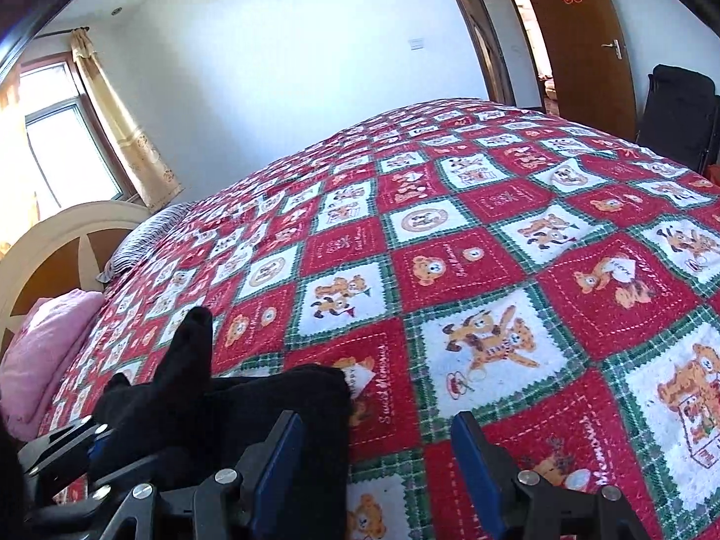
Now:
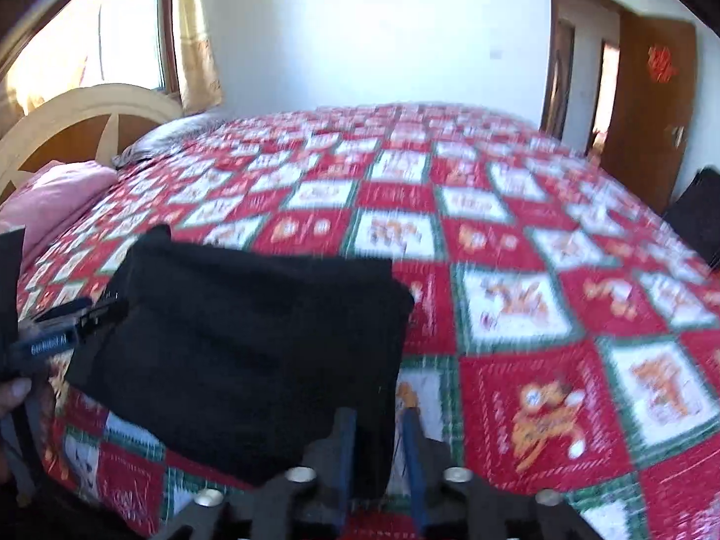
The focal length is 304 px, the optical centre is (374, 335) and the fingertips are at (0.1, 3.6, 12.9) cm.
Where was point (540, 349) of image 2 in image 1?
[527, 407]
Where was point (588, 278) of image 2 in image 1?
[578, 267]
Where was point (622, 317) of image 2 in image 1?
[633, 309]
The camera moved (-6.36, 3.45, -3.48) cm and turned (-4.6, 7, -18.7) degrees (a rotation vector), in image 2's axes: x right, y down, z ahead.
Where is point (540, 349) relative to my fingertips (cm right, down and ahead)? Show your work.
Same point in image 1: (527, 407)
Lens distortion: too large to triangulate
Depth by eye ≈ 17.8 cm
Right of the camera ≈ 10.8 cm
Down from the camera ≈ 0.9 cm
Offset = (right, down, depth) − fingertips = (10.8, 0.9, 17.8) − (0.1, 3.6, 12.9) = (10.7, -2.7, 4.9) cm
Between the fingers? no
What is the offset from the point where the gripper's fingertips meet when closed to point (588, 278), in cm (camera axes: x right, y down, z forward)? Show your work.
Same point in image 1: (578, 267)
Lens distortion: too large to triangulate
Depth by eye ≈ 22.4 cm
Right of the camera ≈ 19.6 cm
Down from the camera ≈ -5.2 cm
Offset = (right, down, depth) − fingertips = (19.6, -5.2, 22.4) − (0.1, 3.6, 12.9) = (19.5, -8.8, 9.5) cm
Between the fingers? no
